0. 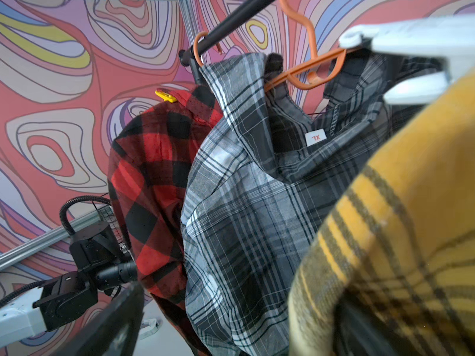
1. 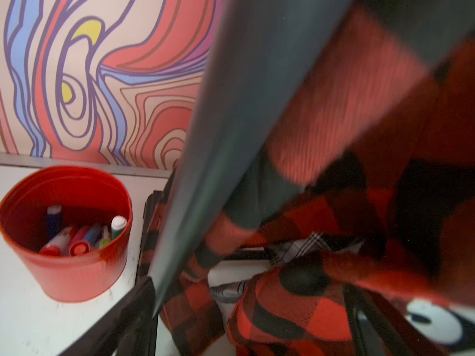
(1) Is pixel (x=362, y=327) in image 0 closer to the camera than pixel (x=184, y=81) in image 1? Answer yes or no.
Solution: yes
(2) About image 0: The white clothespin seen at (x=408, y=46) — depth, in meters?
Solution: 0.109 m
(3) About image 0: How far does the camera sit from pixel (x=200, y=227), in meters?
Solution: 0.220 m
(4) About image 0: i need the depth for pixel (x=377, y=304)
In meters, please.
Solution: 0.082 m
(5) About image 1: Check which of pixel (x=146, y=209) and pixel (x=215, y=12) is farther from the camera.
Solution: pixel (x=146, y=209)
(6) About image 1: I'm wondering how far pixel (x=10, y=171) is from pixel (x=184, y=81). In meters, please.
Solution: 0.323 m
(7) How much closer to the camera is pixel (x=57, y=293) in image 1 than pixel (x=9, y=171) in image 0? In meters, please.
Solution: 0.281 m
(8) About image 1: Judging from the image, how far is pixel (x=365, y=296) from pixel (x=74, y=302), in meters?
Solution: 0.360 m
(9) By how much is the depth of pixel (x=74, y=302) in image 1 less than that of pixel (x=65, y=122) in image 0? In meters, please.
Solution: 0.312 m
